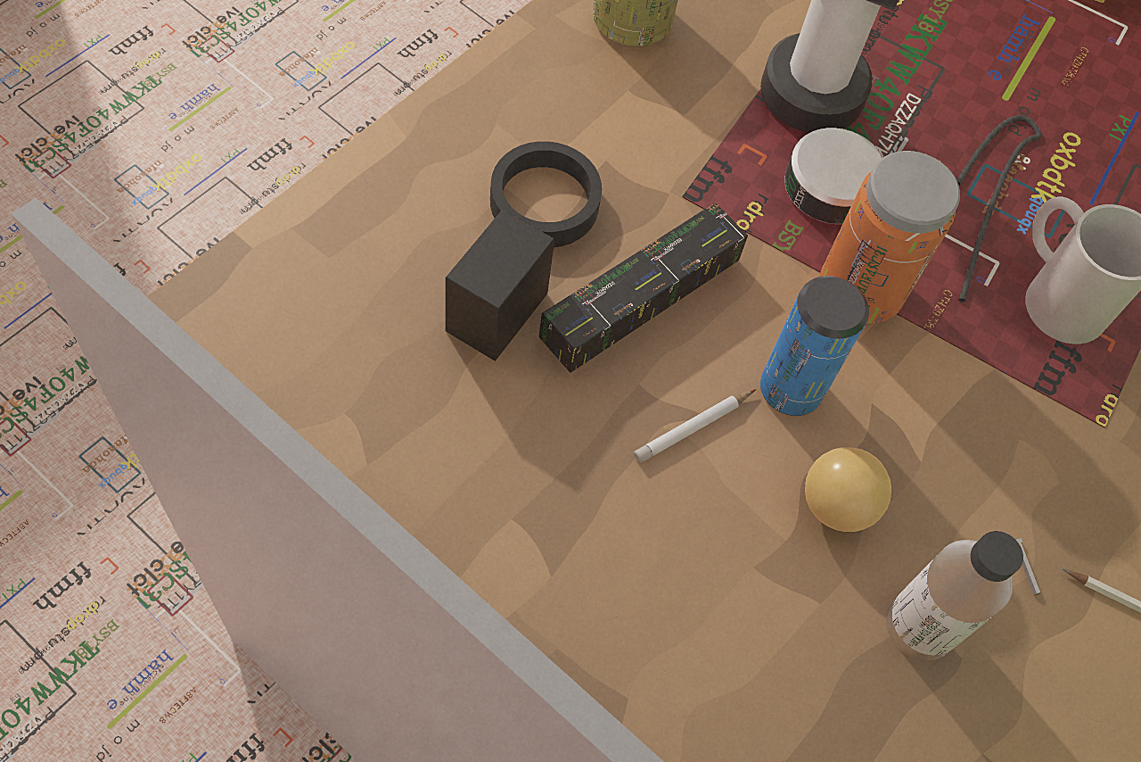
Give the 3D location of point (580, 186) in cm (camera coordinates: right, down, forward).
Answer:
(0.9, -17.1, 111.8)

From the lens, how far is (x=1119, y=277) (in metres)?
0.994

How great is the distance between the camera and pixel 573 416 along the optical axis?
1.012 m

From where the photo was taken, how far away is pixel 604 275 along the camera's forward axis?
1030 millimetres

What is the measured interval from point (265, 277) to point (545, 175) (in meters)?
0.260

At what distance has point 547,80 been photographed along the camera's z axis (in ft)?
3.843

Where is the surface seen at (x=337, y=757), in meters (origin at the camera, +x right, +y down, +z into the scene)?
(-0.306, 0.495, 1.670)

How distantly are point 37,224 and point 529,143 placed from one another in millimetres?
420

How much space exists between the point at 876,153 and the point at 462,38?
130.8 cm

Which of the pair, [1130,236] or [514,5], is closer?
[1130,236]

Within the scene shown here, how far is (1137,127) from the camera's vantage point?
3.950 ft

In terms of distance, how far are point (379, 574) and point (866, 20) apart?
618mm

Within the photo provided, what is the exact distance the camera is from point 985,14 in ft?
4.123

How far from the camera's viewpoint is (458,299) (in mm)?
981

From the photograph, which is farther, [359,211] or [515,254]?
[359,211]

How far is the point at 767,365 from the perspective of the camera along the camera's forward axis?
1.016 m

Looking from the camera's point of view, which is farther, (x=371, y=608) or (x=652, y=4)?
(x=652, y=4)

